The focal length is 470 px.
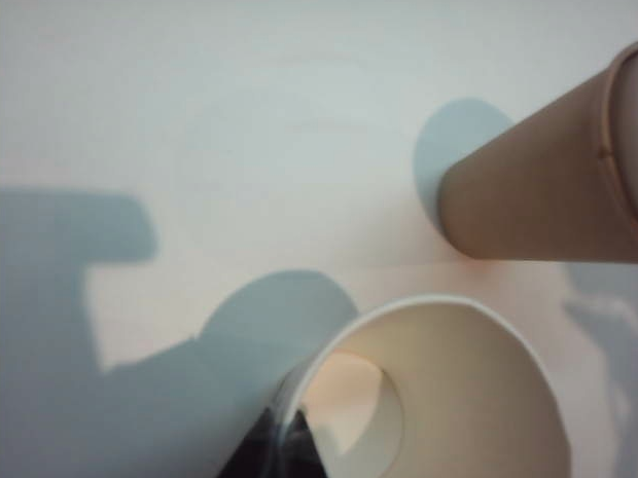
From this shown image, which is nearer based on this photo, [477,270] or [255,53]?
[255,53]

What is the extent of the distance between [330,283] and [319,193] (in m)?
0.039

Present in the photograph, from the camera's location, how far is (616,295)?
10.39 inches

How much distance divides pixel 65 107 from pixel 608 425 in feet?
0.977

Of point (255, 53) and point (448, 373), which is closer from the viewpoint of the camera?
point (448, 373)

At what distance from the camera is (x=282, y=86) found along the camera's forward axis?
0.203 metres

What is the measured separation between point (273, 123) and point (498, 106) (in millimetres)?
127

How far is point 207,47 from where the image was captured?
0.633ft

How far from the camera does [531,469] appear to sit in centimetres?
11.8

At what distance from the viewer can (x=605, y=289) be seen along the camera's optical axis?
10.27 inches

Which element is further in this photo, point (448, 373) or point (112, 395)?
point (112, 395)

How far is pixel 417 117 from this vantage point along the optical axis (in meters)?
0.228

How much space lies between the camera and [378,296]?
0.207m

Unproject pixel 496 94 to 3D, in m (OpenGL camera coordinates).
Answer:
(0.095, 0.077, -0.249)

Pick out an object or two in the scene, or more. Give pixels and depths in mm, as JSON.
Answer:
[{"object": "cup wall", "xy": [441, 406], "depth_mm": 148}]

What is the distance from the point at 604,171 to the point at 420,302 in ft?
0.240

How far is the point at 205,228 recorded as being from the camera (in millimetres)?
182

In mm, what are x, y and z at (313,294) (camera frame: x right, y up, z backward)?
(-2, -23, -196)
